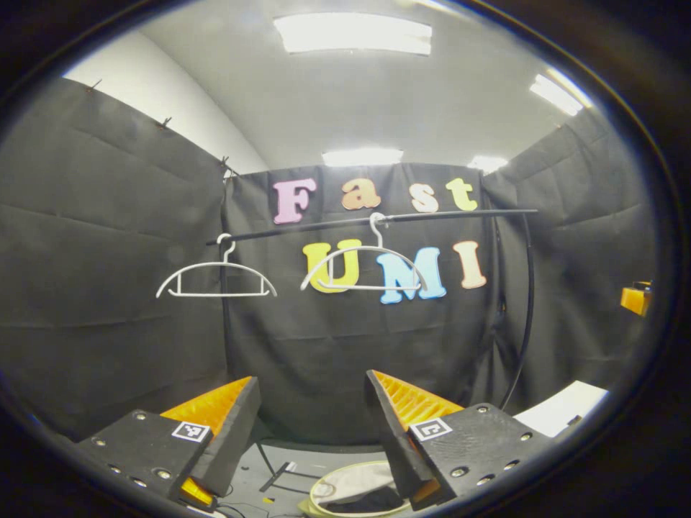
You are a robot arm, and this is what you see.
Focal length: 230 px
1. What's the range from the camera to the surface at (182,233) (cm)?
90.6 centimetres
2. What's farther from the viewpoint: the surface at (343,353) or the surface at (224,196)?
the surface at (224,196)
3. is the surface at (323,386) further away than 75 centimetres from cam
yep
